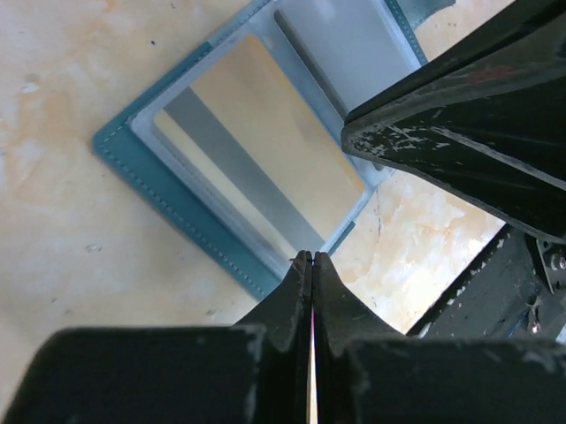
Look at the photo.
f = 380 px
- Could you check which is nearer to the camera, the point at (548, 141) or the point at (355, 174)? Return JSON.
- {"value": "point at (548, 141)"}
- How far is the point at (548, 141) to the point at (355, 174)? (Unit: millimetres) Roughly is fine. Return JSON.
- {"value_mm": 92}
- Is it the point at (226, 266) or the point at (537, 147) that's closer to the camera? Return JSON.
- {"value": "point at (537, 147)"}
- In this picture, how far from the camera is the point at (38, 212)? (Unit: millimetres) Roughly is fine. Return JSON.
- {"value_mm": 128}
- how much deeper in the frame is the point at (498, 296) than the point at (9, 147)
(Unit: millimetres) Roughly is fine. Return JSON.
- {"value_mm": 131}
